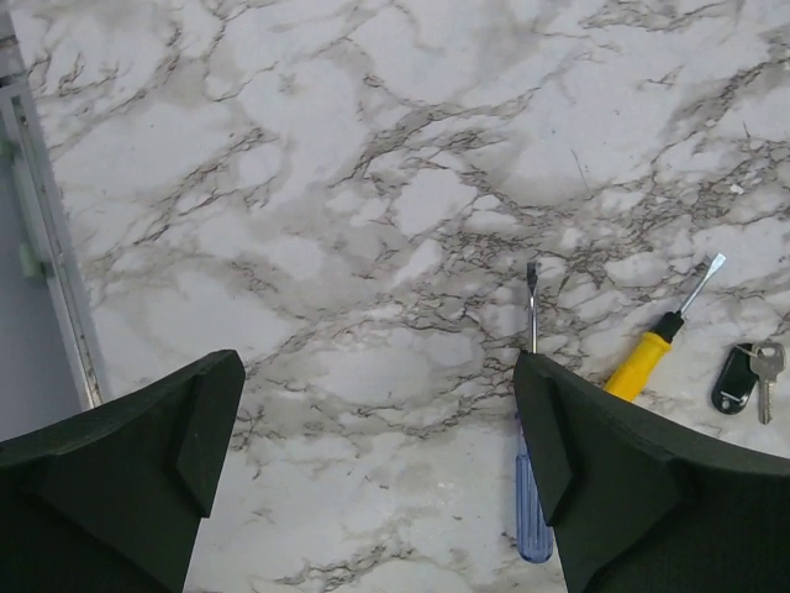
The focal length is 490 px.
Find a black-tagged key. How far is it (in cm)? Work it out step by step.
Location: (736, 382)
Edges: (723, 411), (752, 344)
Size in the image = sqrt((752 - 723)^2 + (411 - 344)^2) = 73 px
True size ≈ 4.8 cm
Distance from the camera = focal length * true size / size in the image = 490 * 4.8 / 73 = 32.2 cm
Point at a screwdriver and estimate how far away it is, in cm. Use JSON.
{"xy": [630, 379], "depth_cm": 30.7}
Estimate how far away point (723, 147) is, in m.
0.319
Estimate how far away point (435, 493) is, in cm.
33.2
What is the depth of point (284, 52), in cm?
34.8
